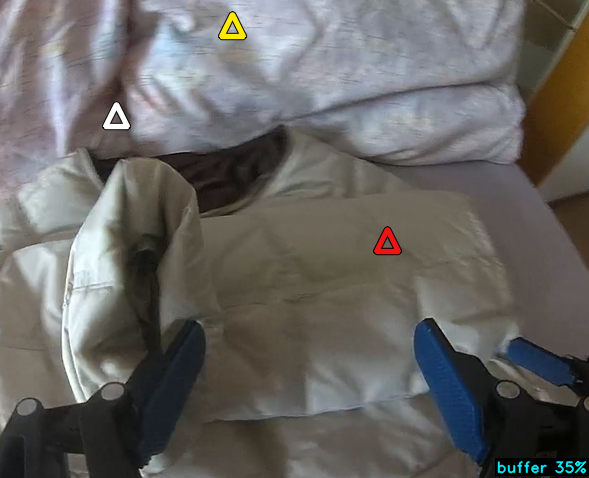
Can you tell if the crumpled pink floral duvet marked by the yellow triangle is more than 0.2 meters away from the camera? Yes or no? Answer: yes
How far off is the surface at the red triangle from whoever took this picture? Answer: 0.272 meters
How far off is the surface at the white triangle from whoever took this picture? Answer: 0.280 meters
